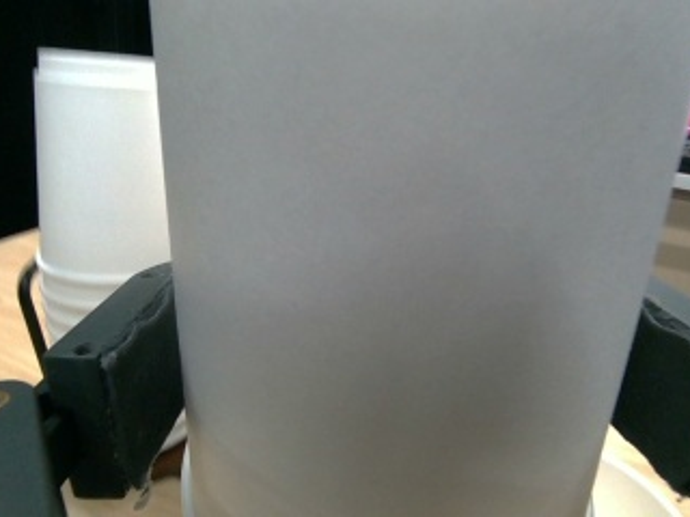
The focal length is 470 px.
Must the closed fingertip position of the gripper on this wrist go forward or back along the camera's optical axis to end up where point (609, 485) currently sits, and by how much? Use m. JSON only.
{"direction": "forward", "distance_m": 0.100}

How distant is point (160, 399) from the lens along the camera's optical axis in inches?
2.95

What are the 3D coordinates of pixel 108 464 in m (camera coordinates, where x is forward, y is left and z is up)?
(0.066, 0.033, -0.029)

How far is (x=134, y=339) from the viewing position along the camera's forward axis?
0.222 feet

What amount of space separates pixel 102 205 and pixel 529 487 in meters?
0.233

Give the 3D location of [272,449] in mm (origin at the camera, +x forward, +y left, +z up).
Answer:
(61, 9, -25)

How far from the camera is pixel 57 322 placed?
259 millimetres

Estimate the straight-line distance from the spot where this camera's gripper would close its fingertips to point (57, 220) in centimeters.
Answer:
20.4

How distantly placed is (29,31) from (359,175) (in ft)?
4.887

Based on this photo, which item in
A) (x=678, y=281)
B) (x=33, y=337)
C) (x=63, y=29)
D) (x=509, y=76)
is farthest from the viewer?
(x=678, y=281)

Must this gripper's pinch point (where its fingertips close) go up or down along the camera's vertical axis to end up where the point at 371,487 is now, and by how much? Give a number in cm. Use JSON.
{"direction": "down", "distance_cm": 2.3}

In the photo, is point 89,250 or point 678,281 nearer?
point 89,250

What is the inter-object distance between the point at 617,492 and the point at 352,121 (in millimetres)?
236

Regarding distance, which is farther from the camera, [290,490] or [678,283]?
[678,283]

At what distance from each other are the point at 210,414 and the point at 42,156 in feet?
0.761

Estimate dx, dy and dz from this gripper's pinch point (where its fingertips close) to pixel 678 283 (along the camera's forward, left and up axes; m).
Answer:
(1.338, -1.031, -0.071)

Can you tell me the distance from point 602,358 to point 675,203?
164.5 centimetres

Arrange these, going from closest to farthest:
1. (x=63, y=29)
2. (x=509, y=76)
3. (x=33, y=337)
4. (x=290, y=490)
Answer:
(x=509, y=76), (x=290, y=490), (x=33, y=337), (x=63, y=29)

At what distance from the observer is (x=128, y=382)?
6.6 centimetres

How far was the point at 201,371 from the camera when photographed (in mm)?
65

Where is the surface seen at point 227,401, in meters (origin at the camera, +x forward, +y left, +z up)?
(0.062, 0.016, -0.019)

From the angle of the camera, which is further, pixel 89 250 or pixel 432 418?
pixel 89 250

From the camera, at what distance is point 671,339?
0.067m

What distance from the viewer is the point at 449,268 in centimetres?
4.8

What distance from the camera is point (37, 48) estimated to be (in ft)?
3.937

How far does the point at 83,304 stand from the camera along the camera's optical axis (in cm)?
24.8

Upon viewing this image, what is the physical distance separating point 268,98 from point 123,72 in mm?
219
